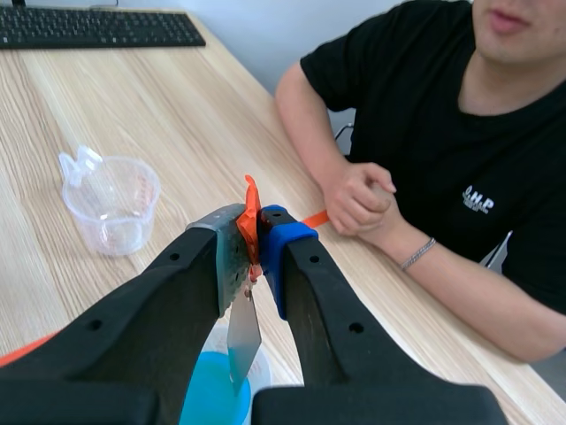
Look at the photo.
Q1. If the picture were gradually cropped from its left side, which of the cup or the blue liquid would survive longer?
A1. The blue liquid

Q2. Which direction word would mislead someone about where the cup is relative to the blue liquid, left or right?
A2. Right

